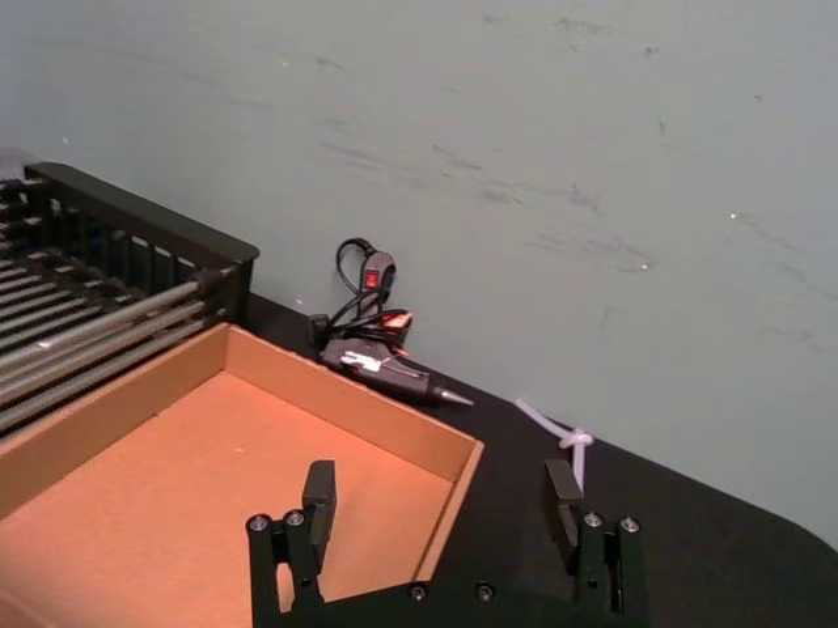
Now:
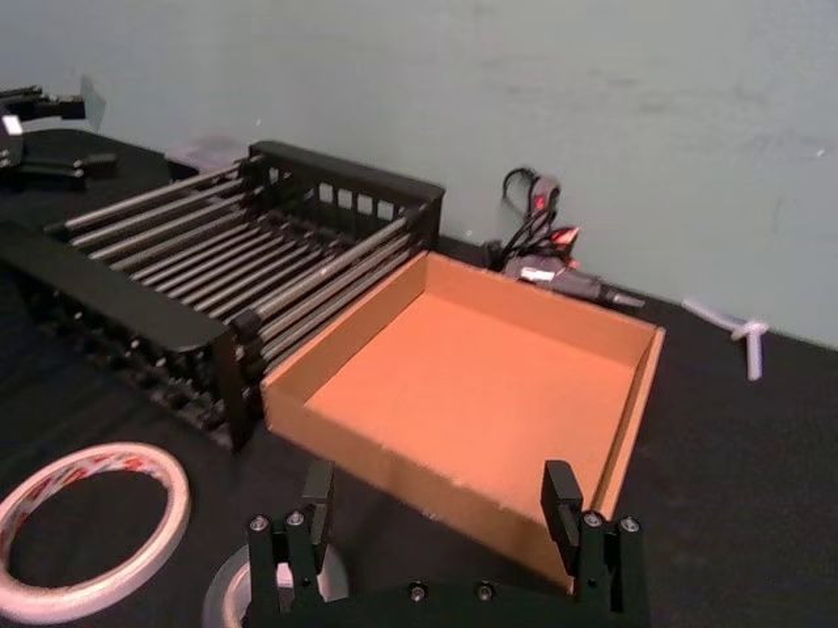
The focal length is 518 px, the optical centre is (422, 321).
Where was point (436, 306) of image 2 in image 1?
[234, 390]
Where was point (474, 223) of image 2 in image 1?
[305, 291]
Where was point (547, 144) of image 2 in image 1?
[386, 218]
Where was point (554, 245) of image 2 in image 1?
[383, 328]
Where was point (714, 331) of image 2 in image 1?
[544, 436]
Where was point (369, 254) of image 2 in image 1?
[147, 319]
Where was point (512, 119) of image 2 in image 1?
[350, 186]
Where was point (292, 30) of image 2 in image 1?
[112, 45]
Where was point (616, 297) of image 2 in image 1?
[444, 394]
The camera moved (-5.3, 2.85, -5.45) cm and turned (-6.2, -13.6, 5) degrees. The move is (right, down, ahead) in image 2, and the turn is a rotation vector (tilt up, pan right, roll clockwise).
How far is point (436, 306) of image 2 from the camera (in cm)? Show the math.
Same point in image 1: (234, 390)
Lens distortion: small
With the camera's turn undone = (234, 390) rotated by (6.2, 13.6, -5) degrees = (369, 341)
Parallax in x = 369 − 436 = -67 px
Pixels from centre = 369 − 422 = -53 px
Depth = (focal length × move right − pixels from centre × move ahead) ÷ parallax = (518 × (-5.3) − (-53) × (-5.45)) ÷ (-67) = (-2745.4 − 288.85) ÷ (-67) = -3034.25 ÷ (-67) = 45.3 cm
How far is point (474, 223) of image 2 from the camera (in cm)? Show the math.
Same point in image 1: (305, 291)
Lens distortion: small
With the camera's turn undone = (305, 291) rotated by (6.2, 13.6, -5) degrees = (425, 240)
Parallax in x = 425 − 474 = -49 px
Pixels from centre = 425 − 422 = 3 px
Depth = (focal length × move right − pixels from centre × move ahead) ÷ parallax = (518 × (-5.3) − 3 × (-5.45)) ÷ (-49) = (-2745.4 − (-16.35)) ÷ (-49) = -2729.05 ÷ (-49) = 55.7 cm
